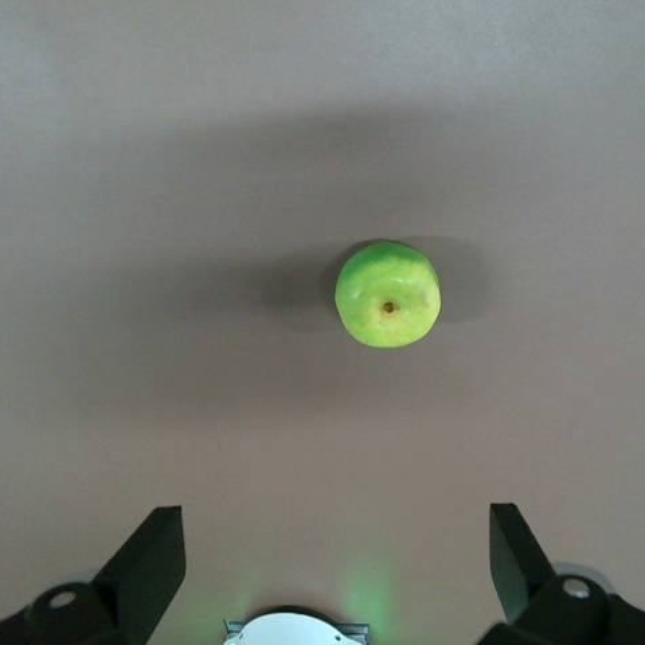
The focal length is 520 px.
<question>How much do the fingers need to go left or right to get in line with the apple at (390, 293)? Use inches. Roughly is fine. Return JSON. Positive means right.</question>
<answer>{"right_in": 1}</answer>
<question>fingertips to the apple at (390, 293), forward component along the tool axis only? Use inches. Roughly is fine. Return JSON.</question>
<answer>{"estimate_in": 9}</answer>
